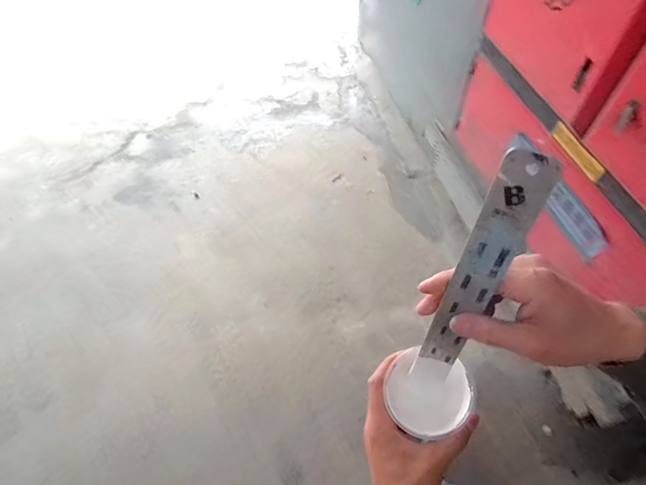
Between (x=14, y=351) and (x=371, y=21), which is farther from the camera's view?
(x=371, y=21)

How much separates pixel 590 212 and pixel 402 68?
4.273 feet

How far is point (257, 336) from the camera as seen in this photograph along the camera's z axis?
1.537 meters

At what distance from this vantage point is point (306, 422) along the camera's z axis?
1.368m

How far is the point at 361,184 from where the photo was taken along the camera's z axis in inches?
76.50

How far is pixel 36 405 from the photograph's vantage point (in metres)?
1.488

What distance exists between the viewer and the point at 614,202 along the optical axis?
2.983 ft

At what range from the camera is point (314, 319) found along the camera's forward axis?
1.575 meters

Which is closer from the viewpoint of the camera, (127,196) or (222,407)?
(222,407)

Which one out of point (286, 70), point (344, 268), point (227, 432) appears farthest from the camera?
point (286, 70)

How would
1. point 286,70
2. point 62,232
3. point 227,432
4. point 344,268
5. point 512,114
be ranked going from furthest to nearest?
point 286,70, point 62,232, point 344,268, point 227,432, point 512,114

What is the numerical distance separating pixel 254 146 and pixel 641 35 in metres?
1.735

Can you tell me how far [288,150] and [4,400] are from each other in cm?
153.6

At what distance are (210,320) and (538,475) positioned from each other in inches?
49.39

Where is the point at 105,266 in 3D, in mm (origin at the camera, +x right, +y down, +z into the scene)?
(-943, 103, 1807)

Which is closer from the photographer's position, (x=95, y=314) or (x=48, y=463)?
(x=48, y=463)

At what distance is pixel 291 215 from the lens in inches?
73.33

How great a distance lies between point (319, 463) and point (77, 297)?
1209mm

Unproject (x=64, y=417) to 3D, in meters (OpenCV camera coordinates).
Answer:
(-0.897, 0.614, 1.456)

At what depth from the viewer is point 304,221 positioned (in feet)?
6.018

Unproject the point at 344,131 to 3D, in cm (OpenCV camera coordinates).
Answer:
(12.8, -63.2, 220.0)

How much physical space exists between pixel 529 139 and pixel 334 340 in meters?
0.999

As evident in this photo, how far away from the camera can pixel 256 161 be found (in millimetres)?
2073
